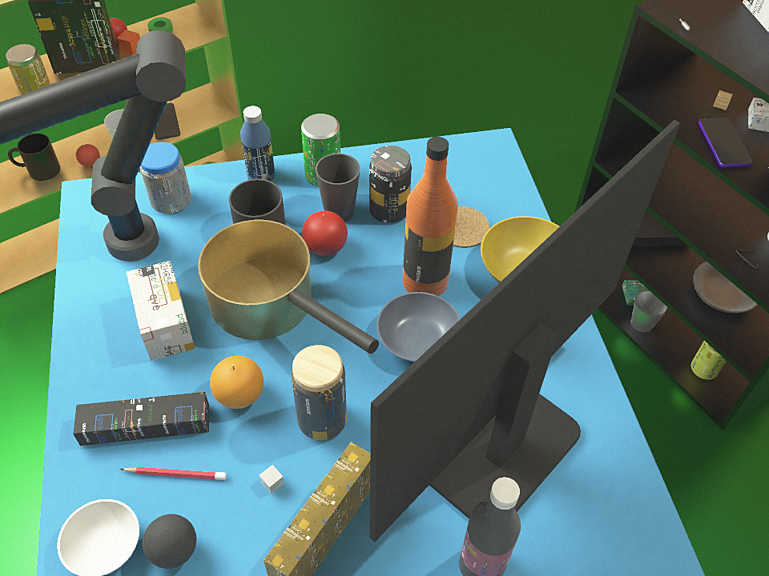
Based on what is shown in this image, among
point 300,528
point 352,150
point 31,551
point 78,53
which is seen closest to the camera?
point 300,528

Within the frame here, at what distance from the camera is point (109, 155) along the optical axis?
1220 mm

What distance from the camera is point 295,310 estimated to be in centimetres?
125.3

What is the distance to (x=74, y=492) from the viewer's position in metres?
1.111

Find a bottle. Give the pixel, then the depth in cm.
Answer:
(430, 225), 118.4 cm

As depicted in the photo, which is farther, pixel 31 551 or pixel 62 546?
pixel 31 551

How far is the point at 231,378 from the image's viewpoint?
1146 mm

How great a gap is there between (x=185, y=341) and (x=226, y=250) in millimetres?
170

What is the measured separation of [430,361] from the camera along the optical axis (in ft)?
2.412

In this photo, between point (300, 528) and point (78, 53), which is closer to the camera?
point (300, 528)

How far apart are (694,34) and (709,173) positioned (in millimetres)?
475

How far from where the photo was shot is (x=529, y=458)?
1.143m

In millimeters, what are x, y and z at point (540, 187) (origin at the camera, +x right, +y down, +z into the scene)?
(501, -323, 2618)

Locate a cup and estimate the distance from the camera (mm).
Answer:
(338, 193), 1353 mm

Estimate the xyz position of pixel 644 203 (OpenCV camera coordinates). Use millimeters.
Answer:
(326, -106, 1021)

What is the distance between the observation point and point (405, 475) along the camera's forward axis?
88.7cm

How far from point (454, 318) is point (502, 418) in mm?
261

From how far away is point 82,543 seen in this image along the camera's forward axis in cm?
106.3

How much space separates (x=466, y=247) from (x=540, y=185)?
131.0 centimetres
